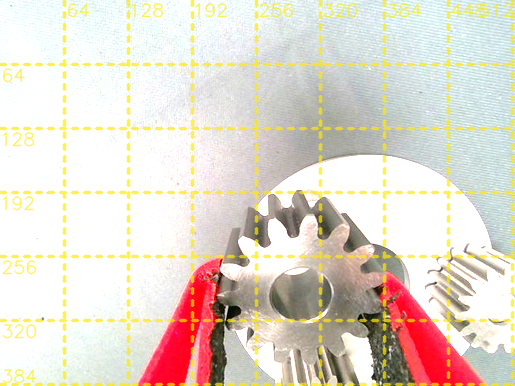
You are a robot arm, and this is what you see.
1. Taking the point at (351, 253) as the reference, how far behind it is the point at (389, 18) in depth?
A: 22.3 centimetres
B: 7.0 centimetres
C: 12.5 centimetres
B: 7.0 centimetres
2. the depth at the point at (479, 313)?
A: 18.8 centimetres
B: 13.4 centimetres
B: 13.4 centimetres
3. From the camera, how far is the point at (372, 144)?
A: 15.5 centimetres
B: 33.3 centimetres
A: 15.5 centimetres
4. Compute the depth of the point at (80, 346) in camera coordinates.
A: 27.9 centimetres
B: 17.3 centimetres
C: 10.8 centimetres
B: 17.3 centimetres
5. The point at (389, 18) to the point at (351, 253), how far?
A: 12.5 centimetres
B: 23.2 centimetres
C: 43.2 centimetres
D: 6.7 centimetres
A: 12.5 centimetres
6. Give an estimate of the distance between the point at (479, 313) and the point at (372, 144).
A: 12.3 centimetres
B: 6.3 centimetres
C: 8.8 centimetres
C: 8.8 centimetres
